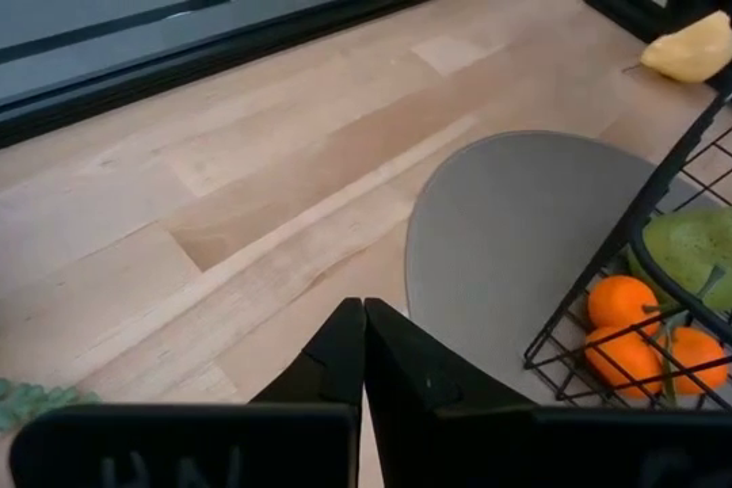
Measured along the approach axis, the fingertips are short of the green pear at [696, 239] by 0.171m.
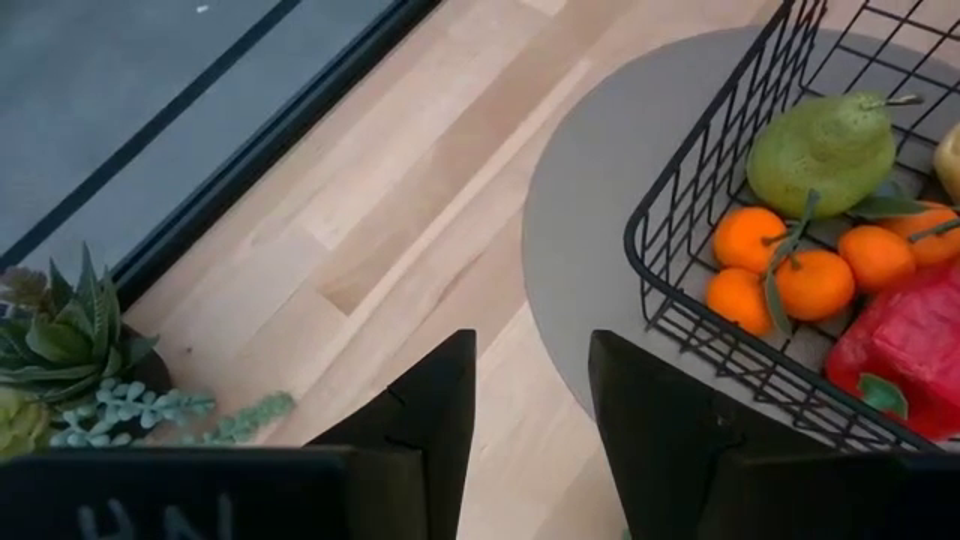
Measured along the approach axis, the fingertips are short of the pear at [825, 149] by 0.190m.
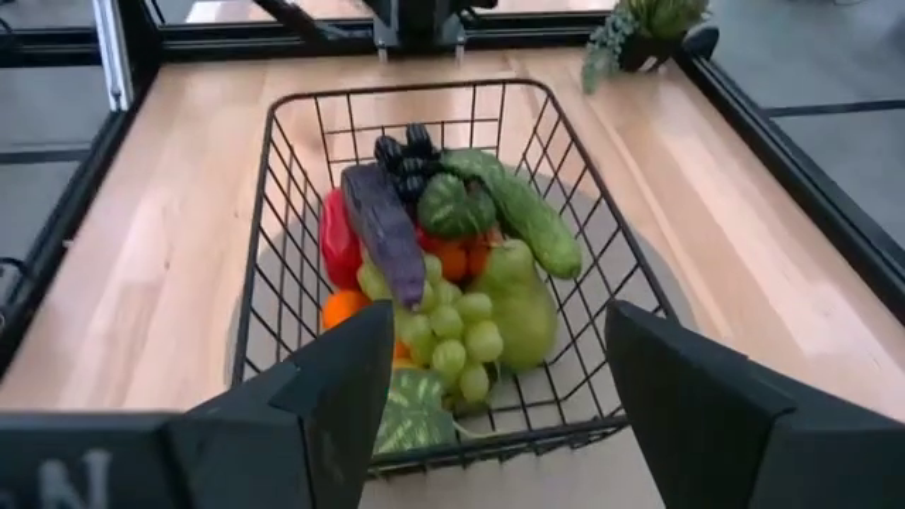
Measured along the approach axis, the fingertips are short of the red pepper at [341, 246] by 0.221m.
